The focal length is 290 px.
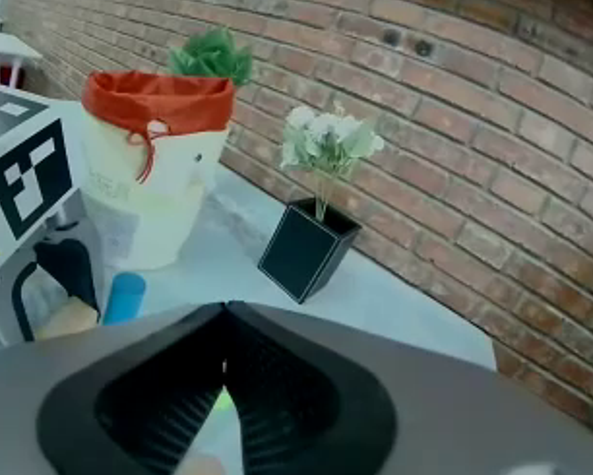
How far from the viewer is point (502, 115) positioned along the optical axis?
18.95 inches

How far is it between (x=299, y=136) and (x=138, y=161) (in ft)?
0.978

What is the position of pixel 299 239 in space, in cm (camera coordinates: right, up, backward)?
(0.4, -0.3, -40.2)

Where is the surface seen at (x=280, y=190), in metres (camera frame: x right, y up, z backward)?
(-0.038, 0.110, -0.704)

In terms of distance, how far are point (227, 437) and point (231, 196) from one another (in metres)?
0.459

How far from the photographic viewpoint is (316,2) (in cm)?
54.6

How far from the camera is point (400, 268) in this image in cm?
63.5

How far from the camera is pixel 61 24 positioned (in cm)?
99.8

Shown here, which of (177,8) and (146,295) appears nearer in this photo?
(146,295)

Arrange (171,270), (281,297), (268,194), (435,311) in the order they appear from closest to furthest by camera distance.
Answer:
(171,270), (281,297), (435,311), (268,194)

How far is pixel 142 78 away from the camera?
32.1cm

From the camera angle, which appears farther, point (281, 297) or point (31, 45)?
point (31, 45)

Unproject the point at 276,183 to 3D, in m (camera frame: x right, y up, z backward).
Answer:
(-0.047, 0.129, -0.703)

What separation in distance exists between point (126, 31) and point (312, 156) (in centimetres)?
96.4

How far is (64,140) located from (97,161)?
0.148 metres

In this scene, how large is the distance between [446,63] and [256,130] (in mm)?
450

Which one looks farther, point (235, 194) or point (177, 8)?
point (177, 8)

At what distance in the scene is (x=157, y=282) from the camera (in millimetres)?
326

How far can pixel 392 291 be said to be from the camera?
1.879 ft

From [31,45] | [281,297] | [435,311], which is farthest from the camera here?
[31,45]

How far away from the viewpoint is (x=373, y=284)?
562 mm

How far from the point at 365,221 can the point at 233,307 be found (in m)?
0.562

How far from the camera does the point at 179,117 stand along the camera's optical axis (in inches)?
9.25
